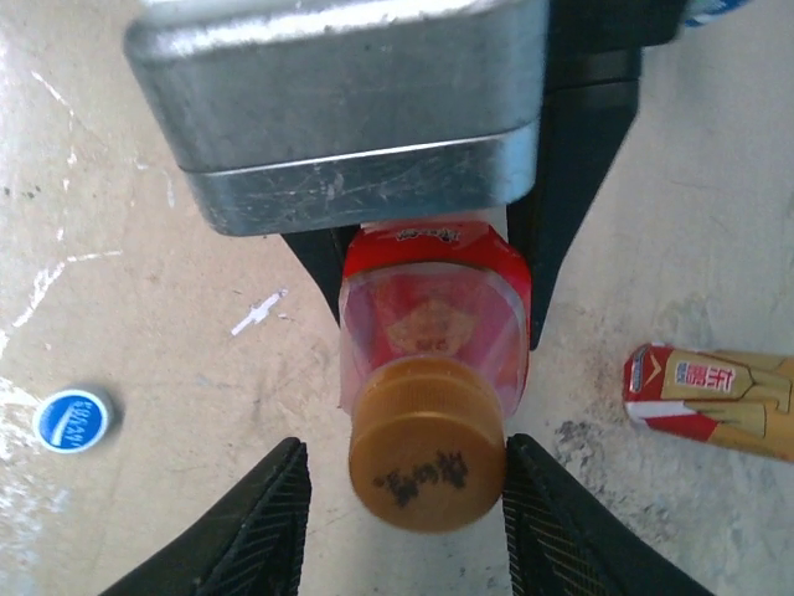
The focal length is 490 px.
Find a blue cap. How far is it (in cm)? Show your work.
Location: (72, 419)
Edges: (73, 388), (73, 452)
Size in pixels = 452 − 388 = 64 px
Actual size ≈ 2.9 cm
Distance = focal length × actual size / size in pixels = 490 × 2.9 / 64 = 22.2 cm
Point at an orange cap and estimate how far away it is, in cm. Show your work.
Location: (428, 431)
Edges: (427, 358), (427, 532)
Size in pixels = 532 − 358 = 174 px
Actual size ≈ 3.2 cm
Distance = focal length × actual size / size in pixels = 490 × 3.2 / 174 = 9.0 cm
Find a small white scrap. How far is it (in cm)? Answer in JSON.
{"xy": [257, 316], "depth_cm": 26.6}
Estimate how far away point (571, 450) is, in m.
0.359
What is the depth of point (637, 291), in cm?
38.8
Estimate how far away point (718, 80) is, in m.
0.434
